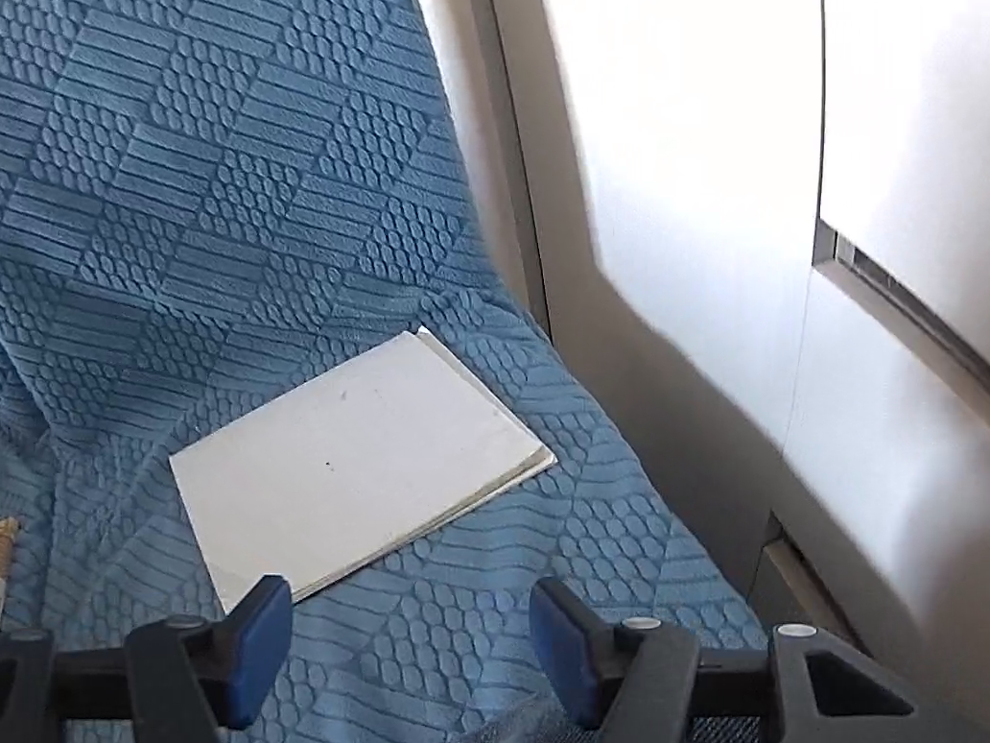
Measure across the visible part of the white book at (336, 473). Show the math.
True size ≈ 19.9 cm
Edges: (199, 546), (490, 392)
Size in the image = √((490 − 199)² + (546 − 392)²) = 329 px
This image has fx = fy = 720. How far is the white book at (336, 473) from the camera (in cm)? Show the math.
Distance = focal length × true size / size in the image = 720 × 19.9 / 329 = 43.6 cm
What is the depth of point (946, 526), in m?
0.256
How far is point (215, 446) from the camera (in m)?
0.472
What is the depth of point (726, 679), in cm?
8.4
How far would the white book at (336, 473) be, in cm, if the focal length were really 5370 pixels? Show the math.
Distance = focal length × true size / size in the image = 5370 × 19.9 / 329 = 324.8 cm
